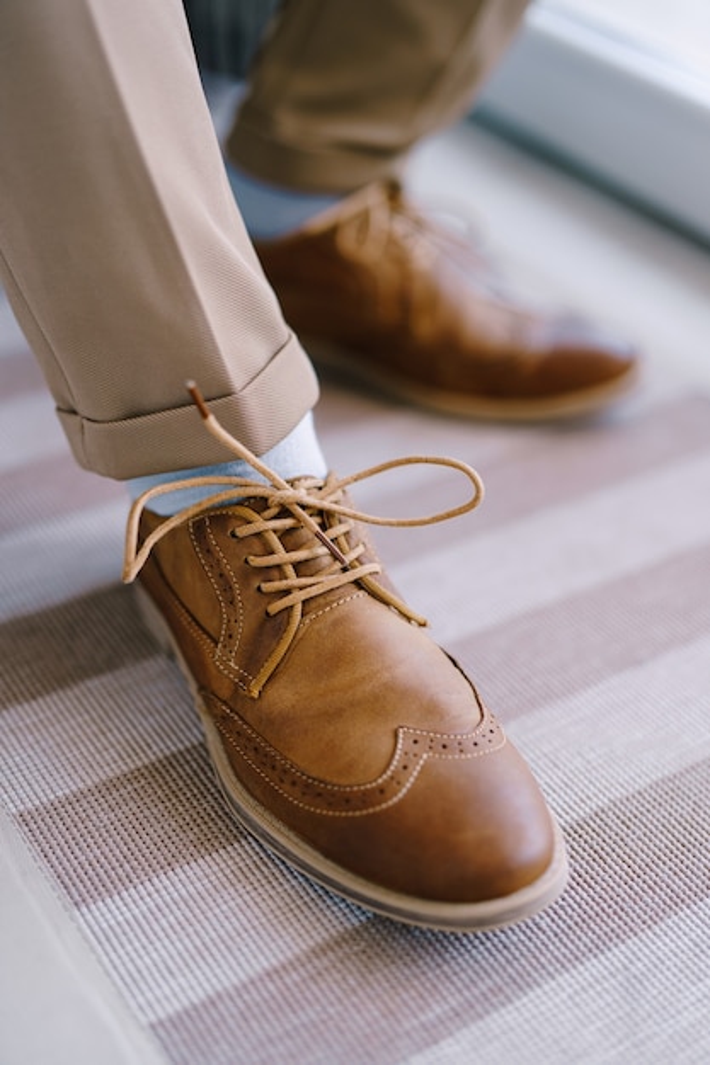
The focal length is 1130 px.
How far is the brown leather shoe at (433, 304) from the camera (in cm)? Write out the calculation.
Opposite edges: (314, 217), (587, 415)
Real size across the line of sight ~ 30.9 cm
Apparent size = sqrt((587 - 314)**2 + (415 - 217)**2) = 337 px
Distance from the camera = focal length * real size / apparent size = 1130 * 30.9 / 337 = 103.6 cm
